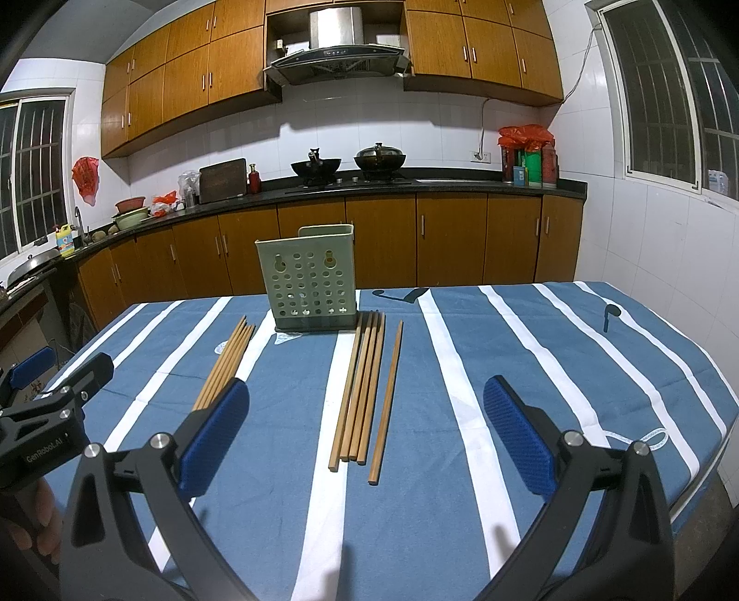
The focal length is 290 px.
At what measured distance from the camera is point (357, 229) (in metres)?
1.519

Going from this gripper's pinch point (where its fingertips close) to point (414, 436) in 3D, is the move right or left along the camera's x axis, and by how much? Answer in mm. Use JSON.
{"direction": "right", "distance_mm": 42}

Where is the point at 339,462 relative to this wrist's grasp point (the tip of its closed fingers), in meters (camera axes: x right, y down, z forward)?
(-0.025, 0.104, 0.090)

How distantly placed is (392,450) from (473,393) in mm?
113

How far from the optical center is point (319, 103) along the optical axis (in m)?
1.676

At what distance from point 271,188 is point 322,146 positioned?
0.493m

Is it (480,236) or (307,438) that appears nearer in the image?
(307,438)

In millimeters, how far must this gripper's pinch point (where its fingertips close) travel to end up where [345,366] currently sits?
220

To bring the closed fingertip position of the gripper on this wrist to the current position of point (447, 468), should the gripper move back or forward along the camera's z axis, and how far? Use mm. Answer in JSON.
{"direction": "forward", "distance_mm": 75}

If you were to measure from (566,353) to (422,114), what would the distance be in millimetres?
1998

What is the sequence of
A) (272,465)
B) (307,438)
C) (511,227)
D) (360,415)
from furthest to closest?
1. (511,227)
2. (360,415)
3. (307,438)
4. (272,465)

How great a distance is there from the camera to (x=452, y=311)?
1.505ft

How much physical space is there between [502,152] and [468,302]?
74.77 inches

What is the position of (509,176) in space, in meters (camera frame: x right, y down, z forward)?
(1.049, -0.918, 1.760)

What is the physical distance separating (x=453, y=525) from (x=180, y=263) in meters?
1.978

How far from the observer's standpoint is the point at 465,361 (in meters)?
0.337

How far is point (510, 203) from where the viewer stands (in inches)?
56.64

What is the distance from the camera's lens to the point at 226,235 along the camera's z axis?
151.5cm

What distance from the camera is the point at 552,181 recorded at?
1629 mm

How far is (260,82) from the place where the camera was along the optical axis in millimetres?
1287

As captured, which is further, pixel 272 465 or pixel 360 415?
pixel 360 415

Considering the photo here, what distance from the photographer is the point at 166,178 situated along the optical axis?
72.21 inches

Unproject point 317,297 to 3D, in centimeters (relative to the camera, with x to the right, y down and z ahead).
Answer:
(-7.1, -0.6, 40.1)

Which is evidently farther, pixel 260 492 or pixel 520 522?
pixel 260 492

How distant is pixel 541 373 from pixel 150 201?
2889 mm

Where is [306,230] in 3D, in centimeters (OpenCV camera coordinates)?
(-9.1, -10.7, 41.3)

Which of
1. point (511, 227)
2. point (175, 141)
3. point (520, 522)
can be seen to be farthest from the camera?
point (175, 141)
